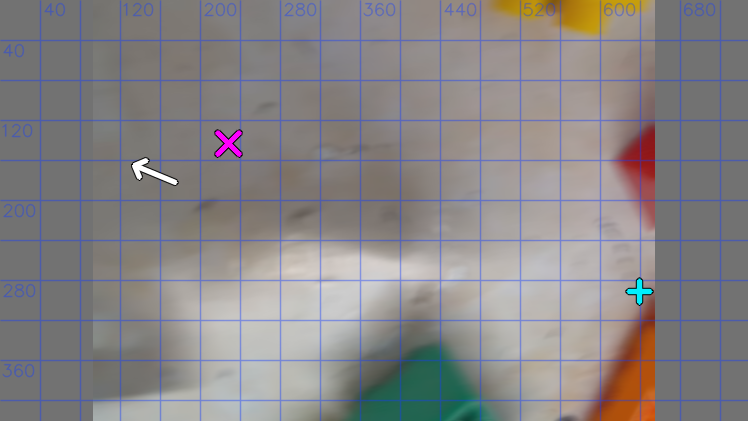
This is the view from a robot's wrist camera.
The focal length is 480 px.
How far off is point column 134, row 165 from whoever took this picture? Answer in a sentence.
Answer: Point column 134, row 165 sits about 3.2 inches away.
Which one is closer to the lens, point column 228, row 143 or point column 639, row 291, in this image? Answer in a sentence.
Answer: Point column 228, row 143 is the nearer one.
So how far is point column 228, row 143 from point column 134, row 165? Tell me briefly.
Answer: Just about 0.6 inches.
